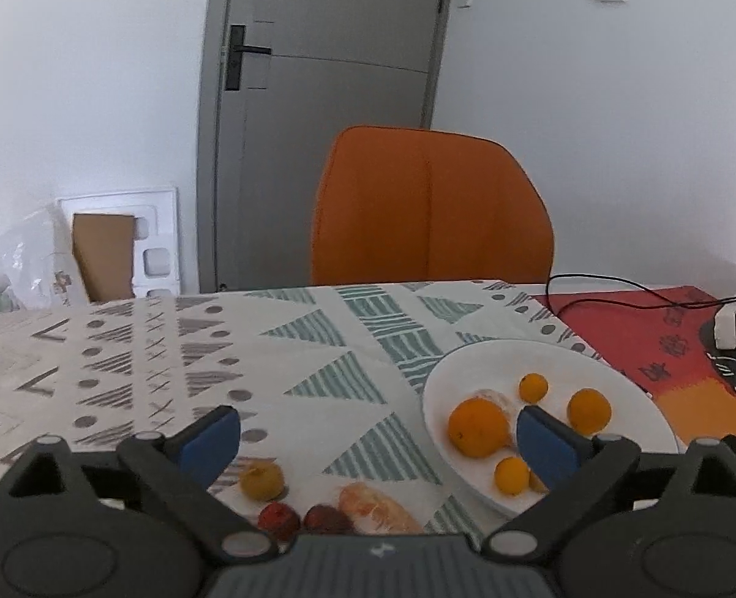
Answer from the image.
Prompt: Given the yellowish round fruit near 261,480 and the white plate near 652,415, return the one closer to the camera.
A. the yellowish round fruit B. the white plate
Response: A

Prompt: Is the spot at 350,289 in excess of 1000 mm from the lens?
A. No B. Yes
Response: A

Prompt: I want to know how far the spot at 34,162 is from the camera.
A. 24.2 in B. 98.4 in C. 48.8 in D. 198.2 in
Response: C

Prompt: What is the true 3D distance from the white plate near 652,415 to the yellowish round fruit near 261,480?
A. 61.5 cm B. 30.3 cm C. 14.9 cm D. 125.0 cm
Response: B

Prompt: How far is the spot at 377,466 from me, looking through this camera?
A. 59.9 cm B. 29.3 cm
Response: B

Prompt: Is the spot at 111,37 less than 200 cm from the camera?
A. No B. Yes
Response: B

